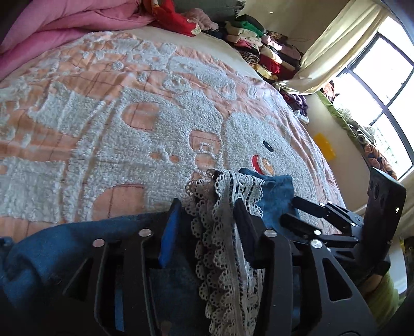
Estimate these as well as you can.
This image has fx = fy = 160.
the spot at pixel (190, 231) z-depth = 11.7 cm
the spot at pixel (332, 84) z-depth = 138.3 cm
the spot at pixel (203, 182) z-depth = 13.3 cm
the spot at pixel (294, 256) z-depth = 6.0 cm
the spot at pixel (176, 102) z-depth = 22.8 cm
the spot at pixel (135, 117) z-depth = 17.5 cm
